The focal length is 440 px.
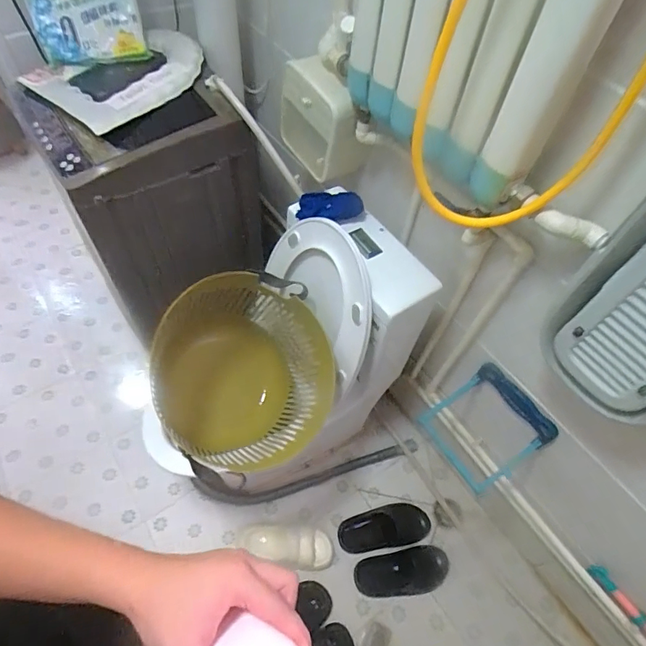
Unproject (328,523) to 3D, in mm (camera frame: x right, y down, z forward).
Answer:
(16, 600, 1313)

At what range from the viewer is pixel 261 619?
1.114 feet

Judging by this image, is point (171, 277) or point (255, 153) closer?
point (255, 153)

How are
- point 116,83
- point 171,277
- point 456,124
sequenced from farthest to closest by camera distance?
point 171,277 > point 116,83 > point 456,124

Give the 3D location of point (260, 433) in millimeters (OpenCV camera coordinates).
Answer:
(-154, 273, 1086)

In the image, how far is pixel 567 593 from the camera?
1127 mm

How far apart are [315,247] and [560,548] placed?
0.99m

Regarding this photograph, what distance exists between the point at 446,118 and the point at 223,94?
1.928 ft

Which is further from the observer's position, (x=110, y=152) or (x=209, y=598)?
(x=110, y=152)

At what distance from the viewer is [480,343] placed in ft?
3.37

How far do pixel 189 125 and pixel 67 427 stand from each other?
3.347 feet

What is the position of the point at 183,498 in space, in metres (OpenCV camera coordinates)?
(-0.420, 0.530, 1.323)

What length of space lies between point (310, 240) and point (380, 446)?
2.584ft

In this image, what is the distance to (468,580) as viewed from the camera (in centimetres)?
124.3

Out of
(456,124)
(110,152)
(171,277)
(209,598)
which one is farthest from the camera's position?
(171,277)

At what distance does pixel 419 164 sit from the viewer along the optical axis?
2.163ft

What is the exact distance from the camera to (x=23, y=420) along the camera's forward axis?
140.7 cm

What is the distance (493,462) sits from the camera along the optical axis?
1166 millimetres

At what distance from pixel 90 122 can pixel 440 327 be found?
0.94m

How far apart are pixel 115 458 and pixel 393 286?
1.03 meters

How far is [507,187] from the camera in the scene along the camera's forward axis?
2.257 ft

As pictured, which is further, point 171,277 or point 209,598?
point 171,277

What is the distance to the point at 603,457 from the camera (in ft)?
3.06
